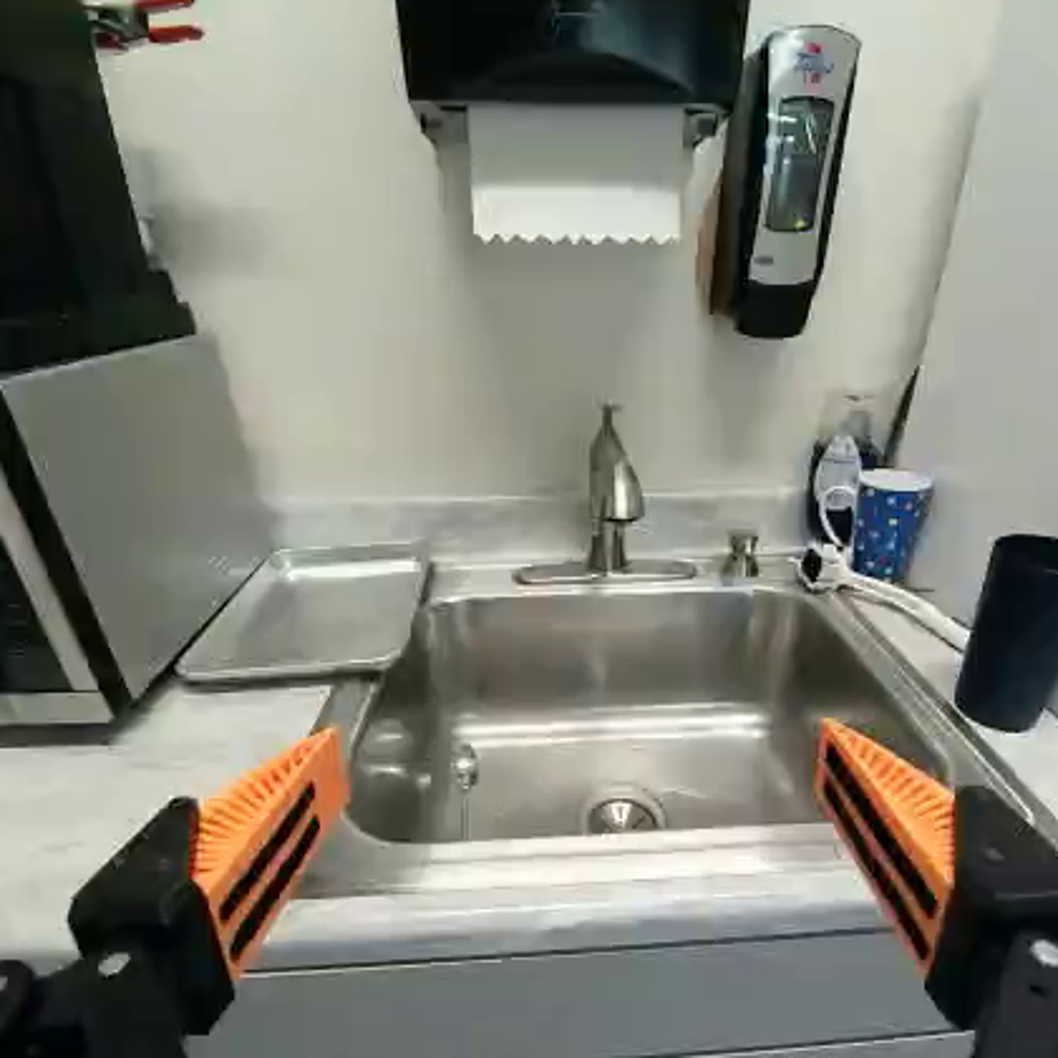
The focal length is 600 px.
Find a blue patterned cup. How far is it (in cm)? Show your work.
Location: (885, 520)
Edge pixels: (882, 580), (898, 470)
Size in the image = √((898 - 882)² + (580 - 470)²) = 111 px
Physical size ≈ 14.4 cm
Distance from the camera = focal length · physical size / size in the image = 600 · 14.4 / 111 = 77.8 cm
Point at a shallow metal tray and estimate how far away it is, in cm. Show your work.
Location: (308, 610)
Edge pixels: (211, 620), (420, 607)
Size in the image = √((420 - 211)² + (620 - 607)²) = 209 px
Physical size ≈ 25.2 cm
Distance from the camera = focal length · physical size / size in the image = 600 · 25.2 / 209 = 72.3 cm
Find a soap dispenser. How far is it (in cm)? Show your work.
Location: (789, 187)
Edge pixels: (722, 170), (836, 190)
Size in the image = √((836 - 722)² + (190 - 170)²) = 116 px
Physical size ≈ 13.0 cm
Distance from the camera = focal length · physical size / size in the image = 600 · 13.0 / 116 = 67.2 cm
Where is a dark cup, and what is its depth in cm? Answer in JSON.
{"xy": [1029, 633], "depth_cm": 52.0}
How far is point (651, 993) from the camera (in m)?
0.450
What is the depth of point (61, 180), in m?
0.502
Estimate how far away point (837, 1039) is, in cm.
48.9
